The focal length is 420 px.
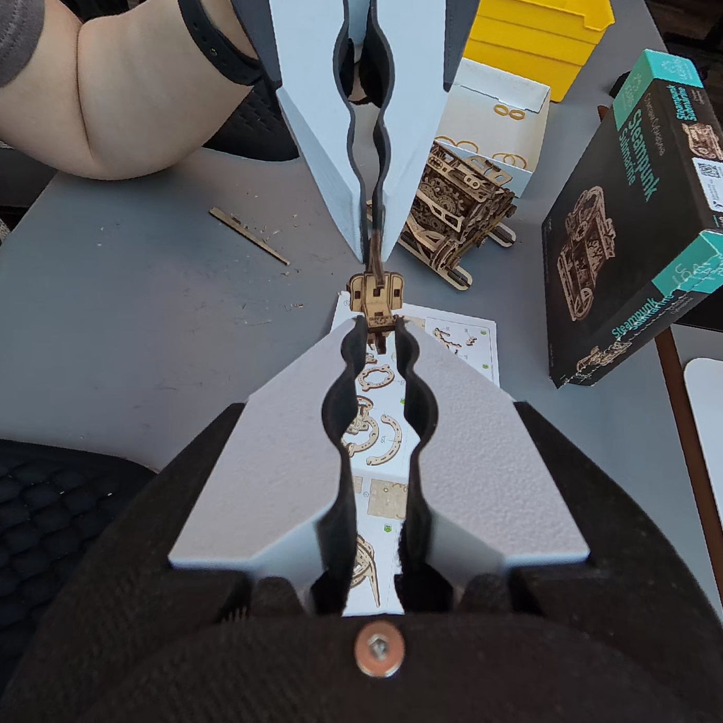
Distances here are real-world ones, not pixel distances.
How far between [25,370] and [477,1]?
352mm

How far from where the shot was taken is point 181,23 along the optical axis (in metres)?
0.262

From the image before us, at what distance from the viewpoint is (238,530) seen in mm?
70

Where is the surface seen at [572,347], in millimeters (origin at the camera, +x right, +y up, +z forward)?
(168, 11, 319)

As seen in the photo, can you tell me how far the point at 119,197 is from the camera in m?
0.399

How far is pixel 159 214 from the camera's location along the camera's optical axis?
0.394 m

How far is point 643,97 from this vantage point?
27.8 centimetres

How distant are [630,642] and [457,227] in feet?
1.109

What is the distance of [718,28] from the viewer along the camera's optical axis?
2.255m

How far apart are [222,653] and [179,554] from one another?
0.065 feet

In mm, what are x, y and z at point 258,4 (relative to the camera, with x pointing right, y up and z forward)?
(-33, 118, 140)

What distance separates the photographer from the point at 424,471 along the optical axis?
0.255ft

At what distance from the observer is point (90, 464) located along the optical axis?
27.0 cm

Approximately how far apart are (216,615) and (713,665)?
64 millimetres

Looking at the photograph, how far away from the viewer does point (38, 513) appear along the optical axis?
0.838ft

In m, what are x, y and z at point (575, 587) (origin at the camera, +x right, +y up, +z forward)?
(0.031, -0.033, 0.058)
